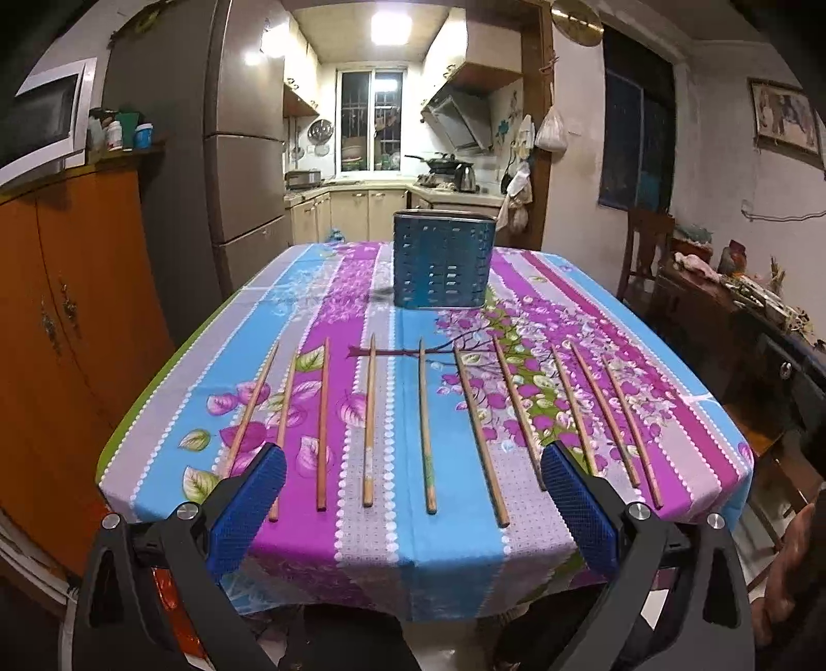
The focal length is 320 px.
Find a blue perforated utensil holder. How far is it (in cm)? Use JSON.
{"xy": [443, 261], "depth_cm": 44.1}
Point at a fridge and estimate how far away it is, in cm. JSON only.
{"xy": [243, 155], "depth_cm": 79.6}
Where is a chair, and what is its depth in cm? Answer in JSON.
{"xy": [643, 243], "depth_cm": 156.1}
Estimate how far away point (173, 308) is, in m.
0.878
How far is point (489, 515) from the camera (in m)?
0.206
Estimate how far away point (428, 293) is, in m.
0.469
